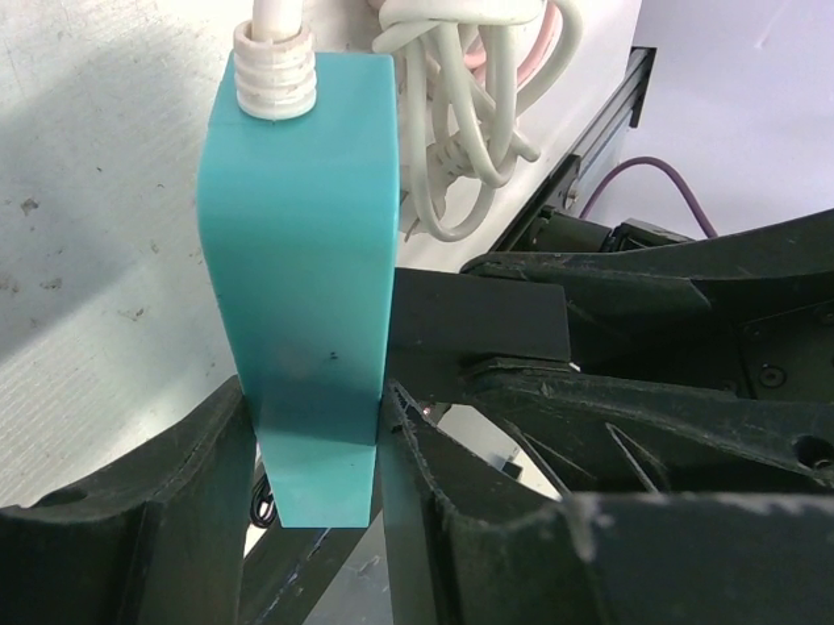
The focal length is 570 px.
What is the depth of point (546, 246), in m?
0.466
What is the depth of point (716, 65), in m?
0.585
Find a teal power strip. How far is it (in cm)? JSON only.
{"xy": [299, 184], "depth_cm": 8.1}
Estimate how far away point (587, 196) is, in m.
0.620
